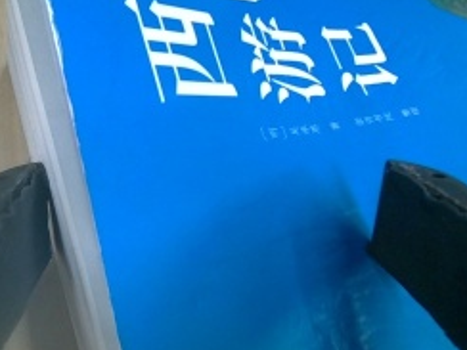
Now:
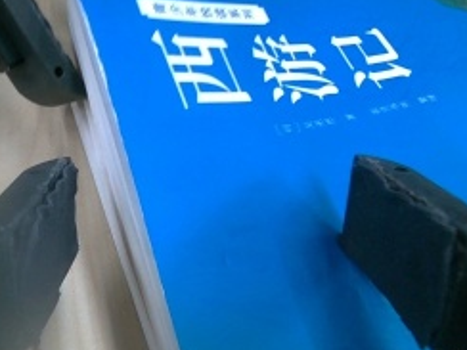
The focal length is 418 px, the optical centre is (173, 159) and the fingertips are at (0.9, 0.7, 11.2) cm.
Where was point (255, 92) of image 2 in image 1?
[241, 85]
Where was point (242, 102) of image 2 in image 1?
[226, 96]
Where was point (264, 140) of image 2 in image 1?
[248, 145]
